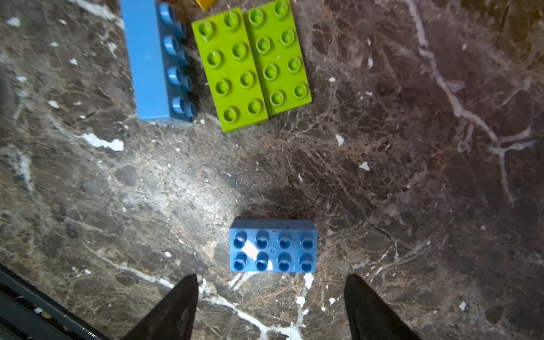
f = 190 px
Which side of the photo, top or bottom, should a crop start from so that the lime-green plastic brick at (220, 32) disappears before the blue brick at (272, 246)?
=> top
If the photo is rotated 90 degrees clockwise, which ends up farther left: the blue brick at (272, 246) or the lime-green plastic brick at (220, 32)?
=> the blue brick
